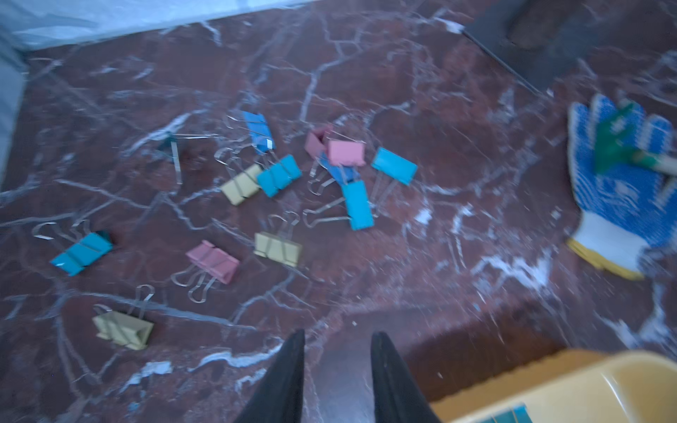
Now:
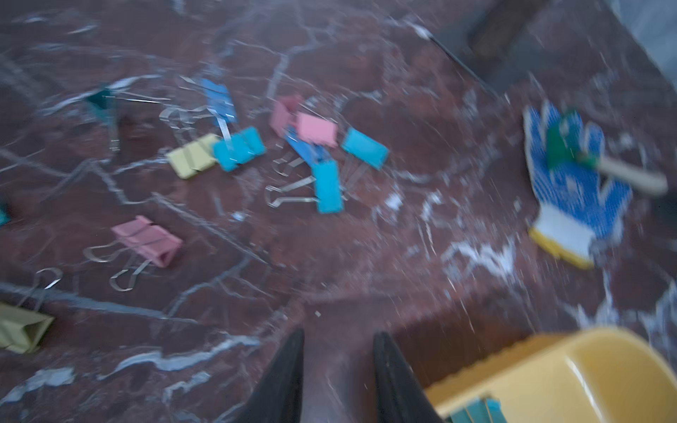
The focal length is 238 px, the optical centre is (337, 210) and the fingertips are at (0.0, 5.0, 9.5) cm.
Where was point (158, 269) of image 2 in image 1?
[222, 284]
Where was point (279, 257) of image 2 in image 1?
[318, 273]
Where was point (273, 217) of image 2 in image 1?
[311, 236]
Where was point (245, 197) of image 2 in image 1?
[287, 219]
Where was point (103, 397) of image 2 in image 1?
[193, 384]
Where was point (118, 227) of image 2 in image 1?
[190, 253]
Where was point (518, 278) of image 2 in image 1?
[552, 291]
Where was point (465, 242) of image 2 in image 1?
[497, 255]
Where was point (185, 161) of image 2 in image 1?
[235, 190]
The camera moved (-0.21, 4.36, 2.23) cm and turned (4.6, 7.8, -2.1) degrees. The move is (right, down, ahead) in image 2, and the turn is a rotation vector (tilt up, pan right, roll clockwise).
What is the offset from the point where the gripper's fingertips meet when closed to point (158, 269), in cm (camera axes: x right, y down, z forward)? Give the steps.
Match in image 1: (222, 284)
Lens distortion: small
With the camera's turn undone = (222, 284) rotated by (-4.6, -7.8, 2.1) degrees = (171, 307)
Shift in y = 307 - 269 = 38 px
Pixels from centre = 307 - 210 = 97 px
Depth = (focal length * move down - pixels from centre * move ahead) / shift = (238 * 4.36 - 97 * 2.23) / 38 = (1037.68 - 216.31) / 38 = 821.37 / 38 = 21.6 cm
Right of the camera: about -16.3 cm
Down from the camera: about 5.1 cm
From the fingertips = (right, down, depth) - fingertips = (-16.3, 5.1, 21.6) - (0.0, 5.0, 9.5) = (-16.3, 0.1, 12.1) cm
Would the fingertips close on that exact spot? no
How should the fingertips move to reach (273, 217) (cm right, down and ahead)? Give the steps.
Match in image 1: (311, 236)
Lens distortion: small
With the camera's turn undone = (311, 236) rotated by (-4.6, -7.8, 2.1) degrees = (276, 255)
Shift in y = 255 - 217 = 38 px
Pixels from centre = 255 - 210 = 45 px
Depth = (focal length * move down - pixels from centre * move ahead) / shift = (238 * 4.36 - 45 * 2.23) / 38 = (1037.68 - 100.35) / 38 = 937.33 / 38 = 24.7 cm
Right of the camera = (x - centre x) * depth / focal length = (273 - 337) * 24.7 / 238 = -6.6 cm
Down from the camera = (y - centre y) * depth / focal length = (217 - 210) * 24.7 / 238 = 0.7 cm
From the fingertips = (right, down, depth) - fingertips = (-6.6, 0.7, 24.7) - (0.0, 5.0, 9.5) = (-6.6, -4.3, 15.2) cm
Would the fingertips close on that exact spot? no
